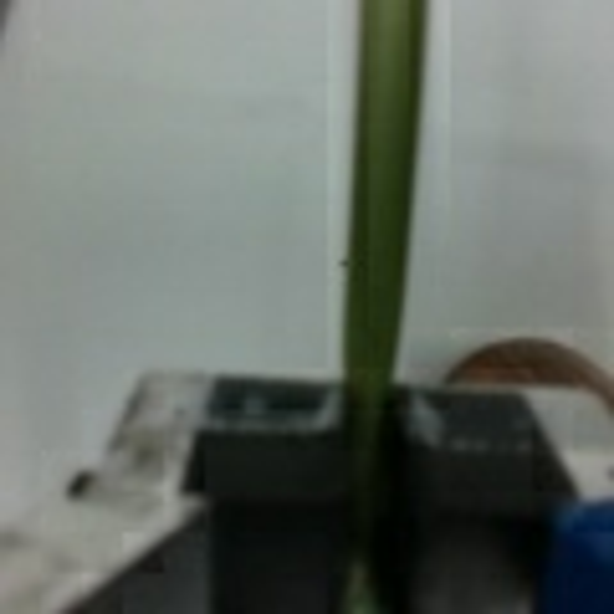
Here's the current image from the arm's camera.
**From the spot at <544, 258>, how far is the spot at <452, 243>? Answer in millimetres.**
The distance is about 41 millimetres.

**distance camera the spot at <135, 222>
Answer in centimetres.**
I'd estimate 32.3 centimetres.

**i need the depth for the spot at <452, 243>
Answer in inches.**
It's about 13.1 inches away.

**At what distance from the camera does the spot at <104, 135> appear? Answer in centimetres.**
Around 31.3 centimetres.

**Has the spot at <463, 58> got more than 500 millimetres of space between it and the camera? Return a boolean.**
false

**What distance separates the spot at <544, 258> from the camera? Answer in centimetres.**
The camera is 33.6 centimetres from the spot at <544, 258>.

